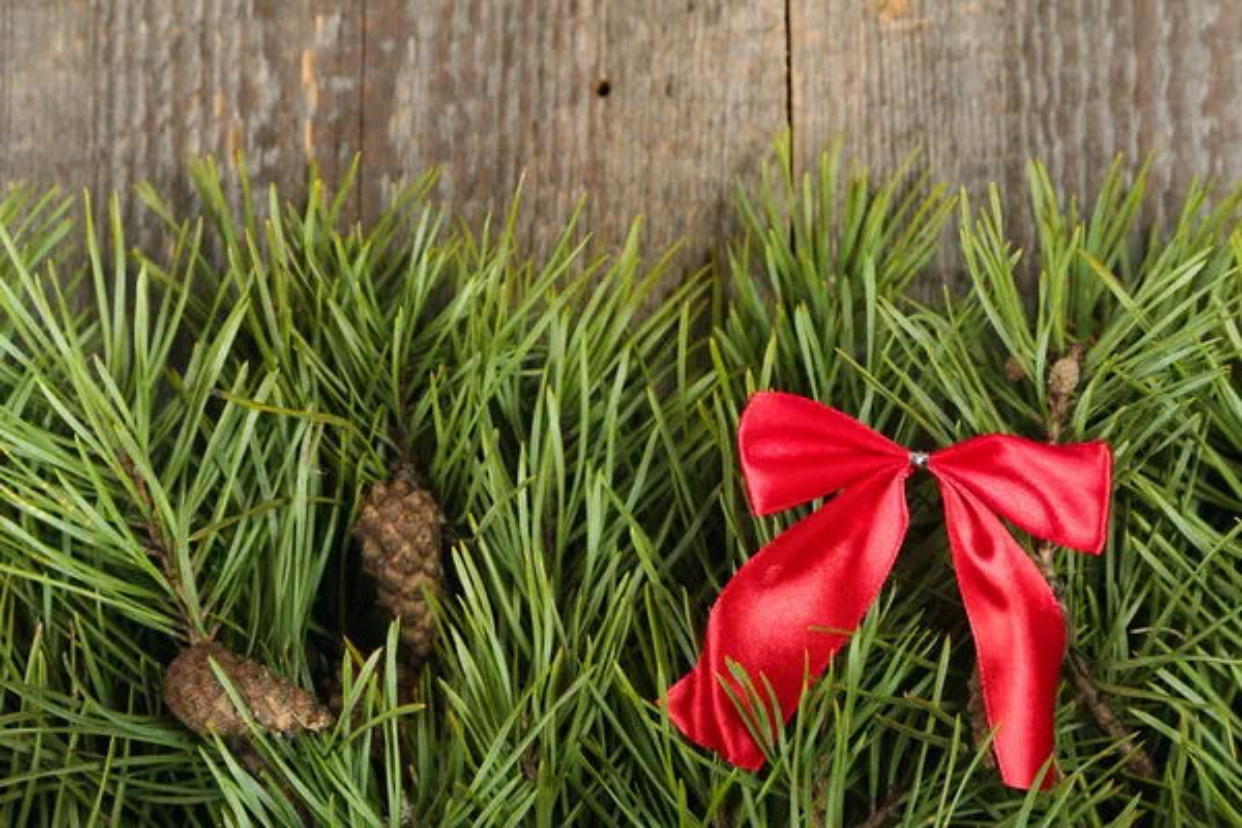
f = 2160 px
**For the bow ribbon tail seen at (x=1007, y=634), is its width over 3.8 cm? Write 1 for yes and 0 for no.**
0

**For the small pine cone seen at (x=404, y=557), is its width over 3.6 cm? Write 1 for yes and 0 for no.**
0

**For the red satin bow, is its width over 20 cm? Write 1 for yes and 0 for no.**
0

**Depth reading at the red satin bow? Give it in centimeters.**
52.1 cm.

